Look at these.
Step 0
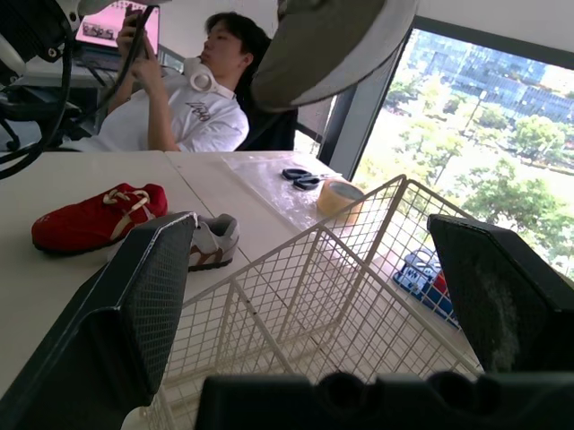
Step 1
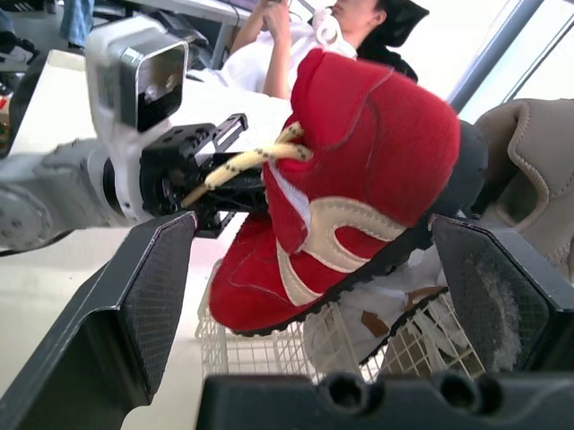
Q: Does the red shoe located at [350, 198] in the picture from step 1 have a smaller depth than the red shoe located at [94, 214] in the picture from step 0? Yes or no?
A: Yes.
